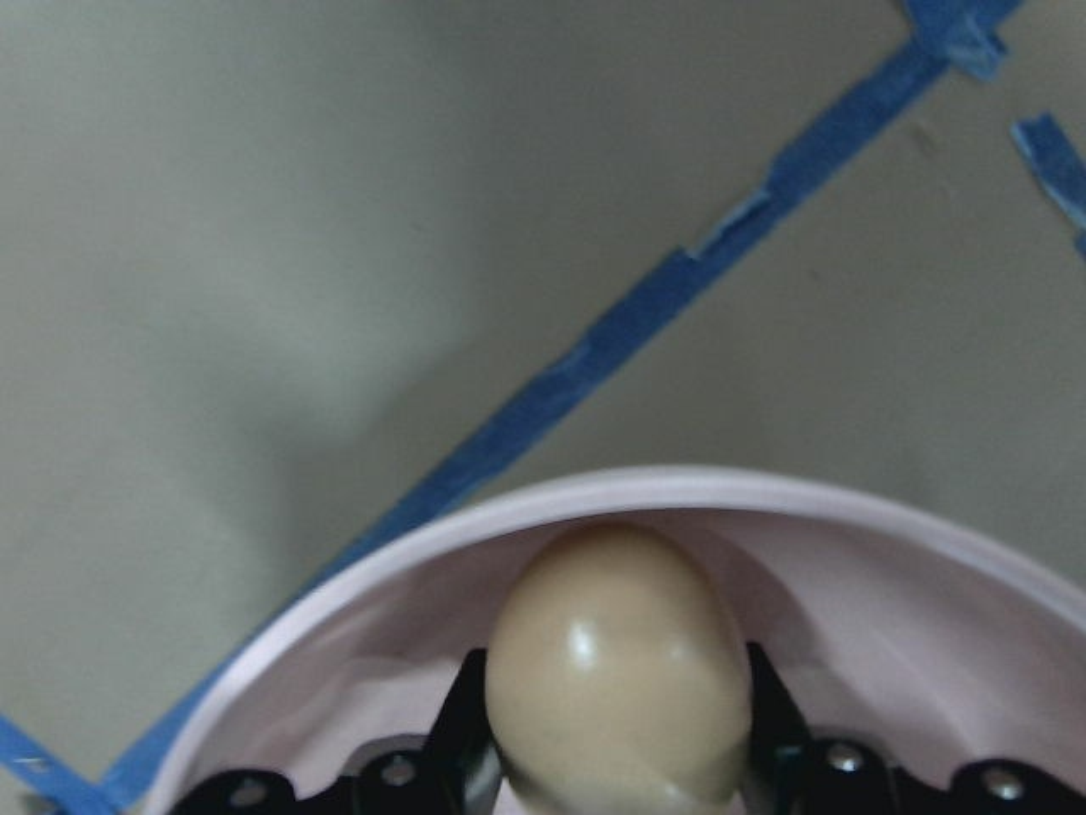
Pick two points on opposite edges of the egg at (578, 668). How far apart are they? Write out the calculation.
Real size ≈ 4.3 cm
Opposite edges: (487, 668), (749, 668)
Apparent size = 749 - 487 = 262 px
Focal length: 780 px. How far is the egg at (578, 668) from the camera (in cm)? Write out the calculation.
Depth = focal length × real size / apparent size = 780 × 4.3 / 262 = 12.8 cm
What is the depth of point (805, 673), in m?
0.170
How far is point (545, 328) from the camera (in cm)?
15.2
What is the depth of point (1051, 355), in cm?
15.9
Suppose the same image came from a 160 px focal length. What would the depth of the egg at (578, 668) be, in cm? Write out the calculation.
Depth = focal length × real size / apparent size = 160 × 4.3 / 262 = 2.6 cm
